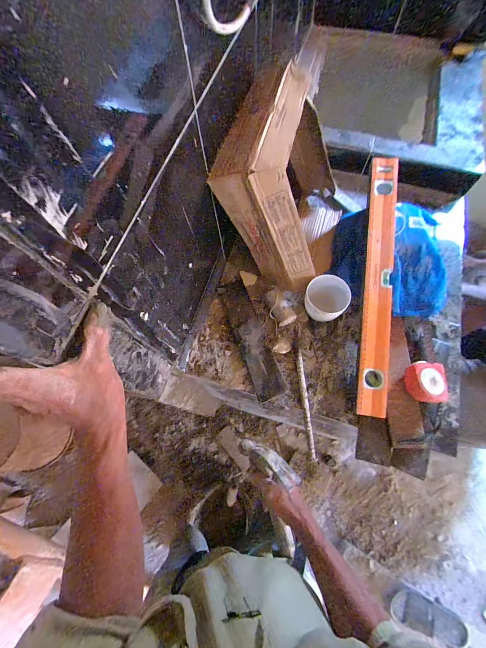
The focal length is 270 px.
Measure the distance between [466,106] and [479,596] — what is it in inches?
69.94

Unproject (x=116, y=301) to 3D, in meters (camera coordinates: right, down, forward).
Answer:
(-0.144, -0.025, 0.307)

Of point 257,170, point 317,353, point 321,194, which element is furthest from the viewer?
point 321,194

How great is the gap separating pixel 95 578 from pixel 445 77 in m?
1.499

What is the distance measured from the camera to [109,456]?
0.277m

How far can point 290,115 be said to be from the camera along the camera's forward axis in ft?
1.601

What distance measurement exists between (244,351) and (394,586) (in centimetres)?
118.6

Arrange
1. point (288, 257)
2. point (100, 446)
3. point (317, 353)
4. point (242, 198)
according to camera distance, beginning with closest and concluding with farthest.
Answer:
point (100, 446) → point (242, 198) → point (288, 257) → point (317, 353)

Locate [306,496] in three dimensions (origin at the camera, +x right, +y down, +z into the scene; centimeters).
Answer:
(27.9, 76.2, 119.3)

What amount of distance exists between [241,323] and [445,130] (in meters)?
0.843

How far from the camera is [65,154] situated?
202 millimetres

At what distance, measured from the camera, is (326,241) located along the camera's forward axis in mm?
718

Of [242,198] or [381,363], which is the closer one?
[242,198]

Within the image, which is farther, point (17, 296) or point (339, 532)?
point (339, 532)

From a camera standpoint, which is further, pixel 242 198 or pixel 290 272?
pixel 290 272

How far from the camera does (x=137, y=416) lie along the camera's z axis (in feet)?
4.328

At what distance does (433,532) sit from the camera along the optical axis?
46.64 inches

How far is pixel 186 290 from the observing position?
504mm

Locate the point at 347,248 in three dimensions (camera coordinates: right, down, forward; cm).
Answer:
(25.7, -18.7, 66.7)

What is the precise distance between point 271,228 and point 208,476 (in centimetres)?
115.4

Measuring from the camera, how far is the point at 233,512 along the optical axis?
1065 mm

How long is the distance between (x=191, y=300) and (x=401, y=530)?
1.387m

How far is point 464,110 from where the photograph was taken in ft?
2.631
